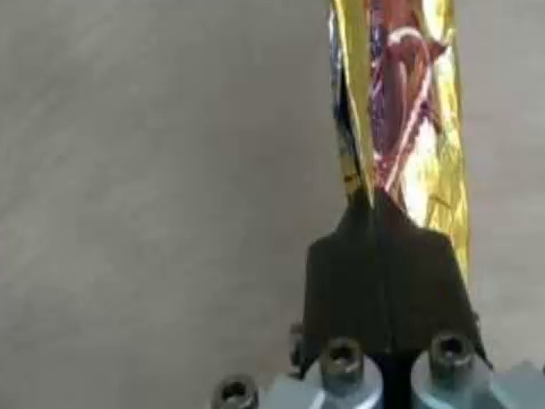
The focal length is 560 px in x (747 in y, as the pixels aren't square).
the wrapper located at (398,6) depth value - 13 centimetres
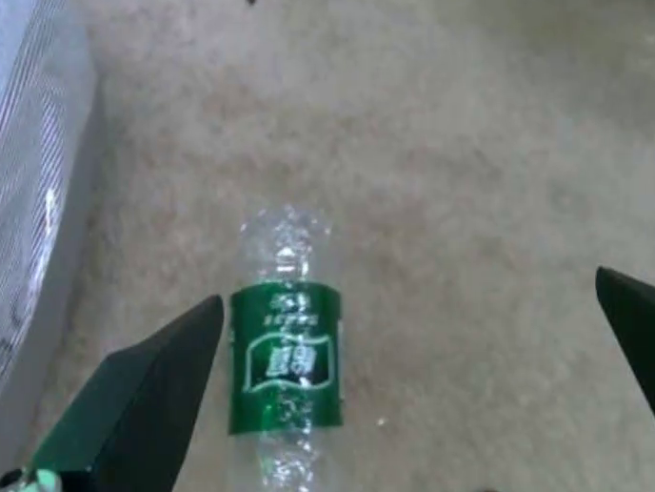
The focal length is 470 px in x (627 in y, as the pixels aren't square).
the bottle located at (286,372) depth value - 22 centimetres
